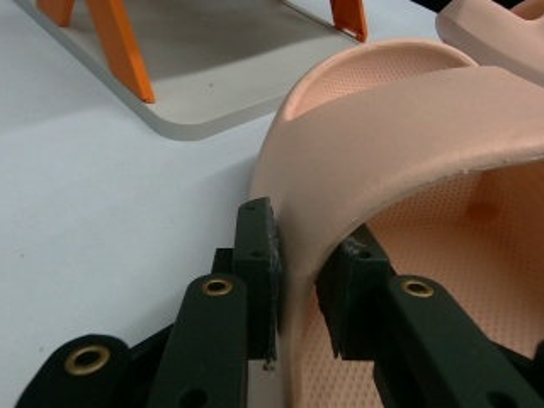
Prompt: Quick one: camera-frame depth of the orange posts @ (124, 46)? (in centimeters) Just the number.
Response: 20

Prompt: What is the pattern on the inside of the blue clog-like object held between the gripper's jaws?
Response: The object is pinkish-beige, not blue; its inside is dimpled.

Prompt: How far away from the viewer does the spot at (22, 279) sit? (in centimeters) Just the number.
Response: 14

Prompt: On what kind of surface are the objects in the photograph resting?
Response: A plain, pale, flat surface.

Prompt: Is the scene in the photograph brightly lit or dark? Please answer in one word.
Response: Bright

